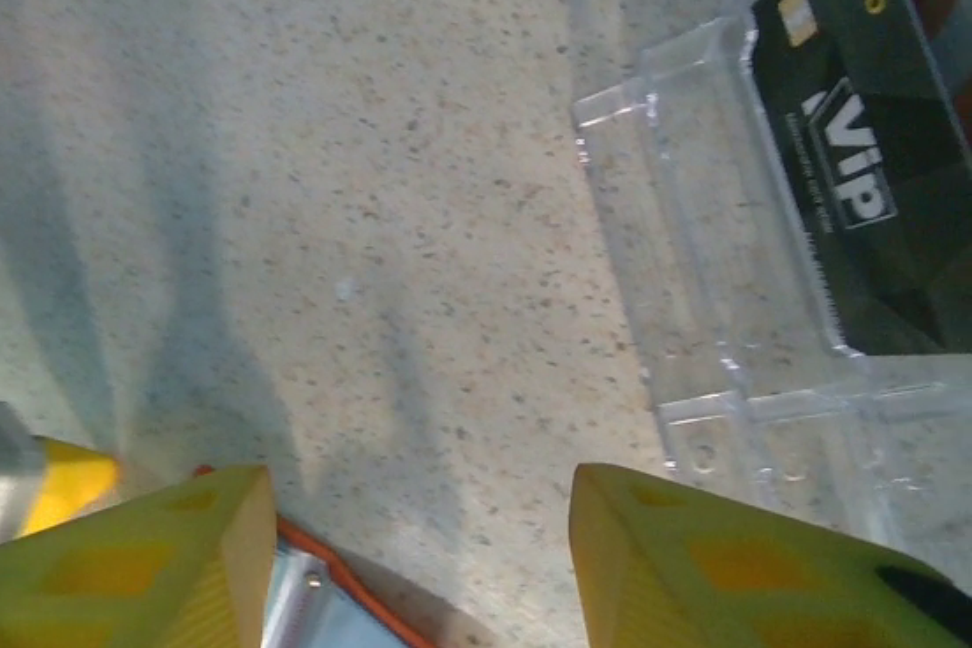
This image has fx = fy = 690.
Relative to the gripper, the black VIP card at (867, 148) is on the right.
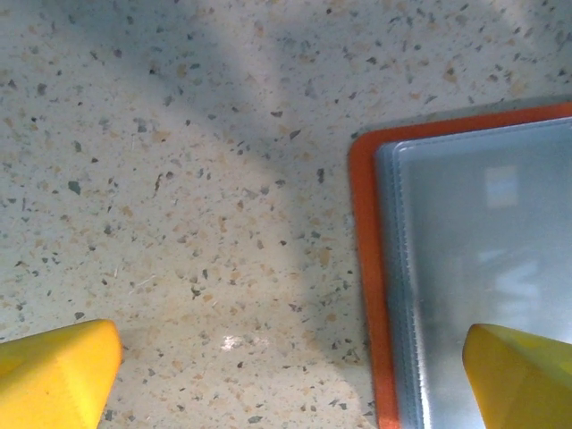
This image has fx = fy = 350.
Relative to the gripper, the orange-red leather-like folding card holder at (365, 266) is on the right.
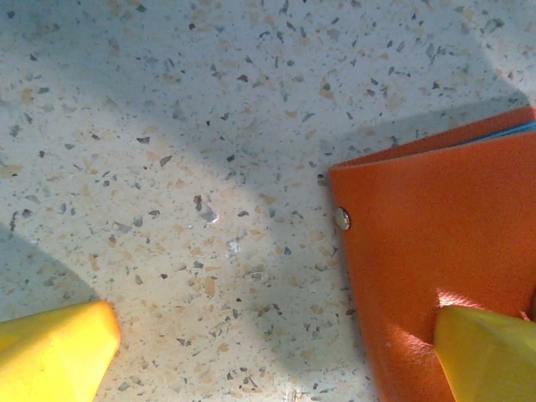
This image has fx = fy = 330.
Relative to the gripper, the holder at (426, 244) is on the right.
